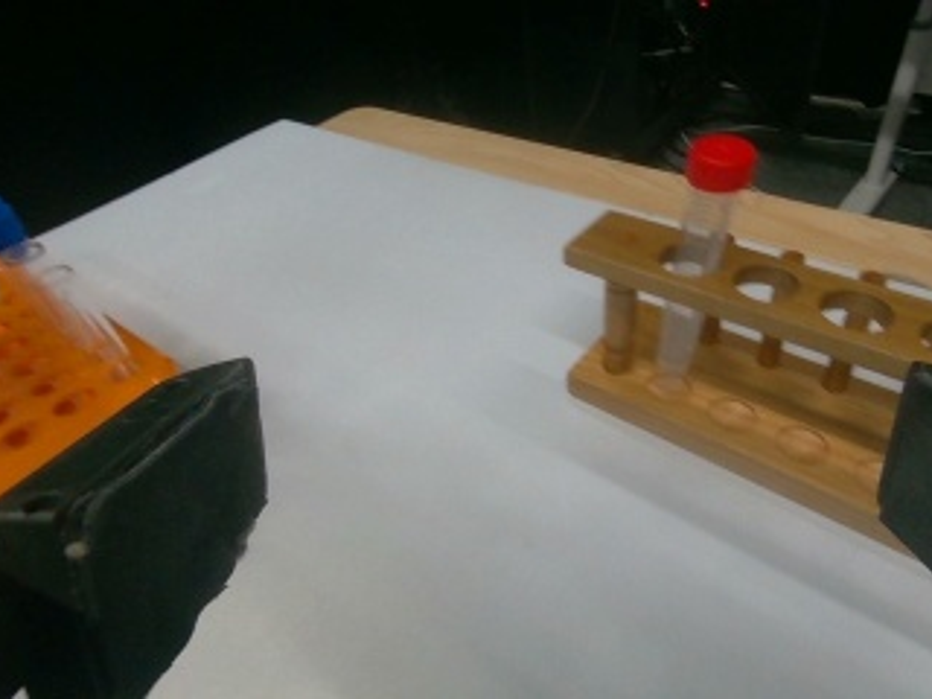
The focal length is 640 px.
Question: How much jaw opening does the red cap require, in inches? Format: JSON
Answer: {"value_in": 0.8}

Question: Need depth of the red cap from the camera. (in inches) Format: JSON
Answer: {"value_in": 7.9}

